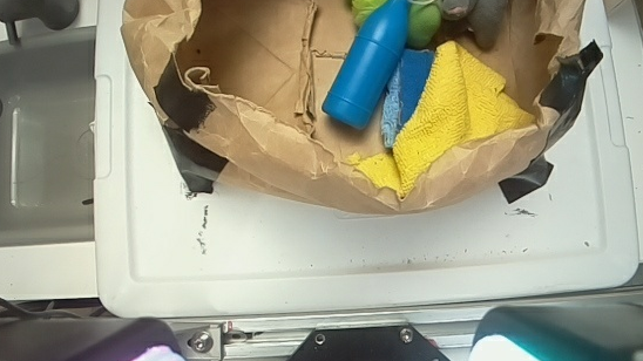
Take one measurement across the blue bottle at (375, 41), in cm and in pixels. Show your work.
True span ≈ 3.2 cm
Endpoints: (358, 33), (401, 54)
Span in pixels = √((401 − 358)² + (54 − 33)²) = 48 px
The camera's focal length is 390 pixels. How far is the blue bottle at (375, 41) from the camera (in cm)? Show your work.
Depth = focal length × true span / span in pixels = 390 × 3.2 / 48 = 26.0 cm
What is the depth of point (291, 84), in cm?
29.1
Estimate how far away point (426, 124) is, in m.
0.25
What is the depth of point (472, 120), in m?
0.26
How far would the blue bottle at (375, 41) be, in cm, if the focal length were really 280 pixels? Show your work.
Depth = focal length × true span / span in pixels = 280 × 3.2 / 48 = 18.7 cm
